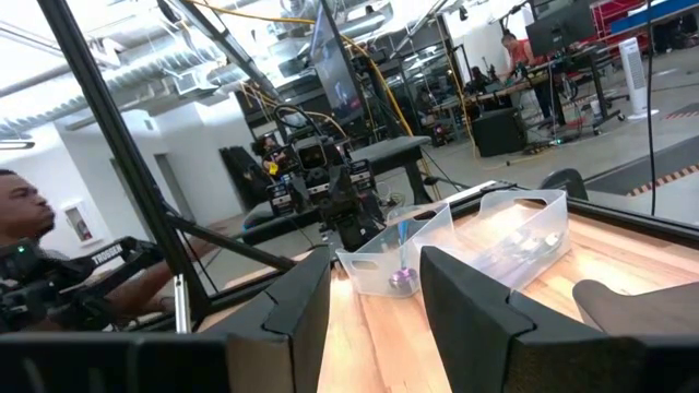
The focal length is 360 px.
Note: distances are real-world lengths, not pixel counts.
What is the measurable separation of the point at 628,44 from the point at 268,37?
4.197 metres

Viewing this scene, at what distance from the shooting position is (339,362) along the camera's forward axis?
45.1 centimetres

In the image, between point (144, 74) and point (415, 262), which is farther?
point (144, 74)

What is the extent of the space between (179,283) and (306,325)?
0.744 metres

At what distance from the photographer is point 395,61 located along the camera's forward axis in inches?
198.36

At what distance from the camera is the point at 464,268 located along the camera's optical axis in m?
0.089

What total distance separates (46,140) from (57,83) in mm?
629

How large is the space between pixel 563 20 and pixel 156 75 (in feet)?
15.213

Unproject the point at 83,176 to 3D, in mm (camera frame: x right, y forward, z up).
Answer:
(-2954, 3942, 248)

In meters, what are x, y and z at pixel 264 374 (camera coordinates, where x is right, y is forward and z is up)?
(-0.010, 0.044, -0.022)

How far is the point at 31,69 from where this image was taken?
11.331 feet

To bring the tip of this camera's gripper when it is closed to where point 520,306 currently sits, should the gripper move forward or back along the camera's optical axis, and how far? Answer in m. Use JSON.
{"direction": "back", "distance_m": 0.040}

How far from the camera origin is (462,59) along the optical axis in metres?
4.866

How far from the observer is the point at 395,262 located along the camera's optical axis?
1.759 ft

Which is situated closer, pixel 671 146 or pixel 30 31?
pixel 671 146

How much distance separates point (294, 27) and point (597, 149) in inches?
152.57

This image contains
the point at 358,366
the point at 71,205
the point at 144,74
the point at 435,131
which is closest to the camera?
the point at 358,366

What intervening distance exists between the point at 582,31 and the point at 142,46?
4.693 meters

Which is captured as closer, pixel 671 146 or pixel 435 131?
pixel 671 146

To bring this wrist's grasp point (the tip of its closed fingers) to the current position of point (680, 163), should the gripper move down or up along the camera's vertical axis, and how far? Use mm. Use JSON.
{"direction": "up", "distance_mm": 267}

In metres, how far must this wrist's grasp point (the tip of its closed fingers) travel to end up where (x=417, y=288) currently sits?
0.466

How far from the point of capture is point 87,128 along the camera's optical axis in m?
4.237

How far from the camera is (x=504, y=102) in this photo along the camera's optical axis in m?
4.453

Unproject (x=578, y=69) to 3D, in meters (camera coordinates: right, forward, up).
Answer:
(2.527, 3.848, 1.413)

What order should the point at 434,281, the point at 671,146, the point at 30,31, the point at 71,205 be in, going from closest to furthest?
the point at 434,281 → the point at 671,146 → the point at 30,31 → the point at 71,205

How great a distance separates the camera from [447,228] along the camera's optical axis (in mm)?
583

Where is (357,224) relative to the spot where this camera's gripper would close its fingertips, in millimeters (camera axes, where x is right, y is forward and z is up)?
(11, 627, -35)
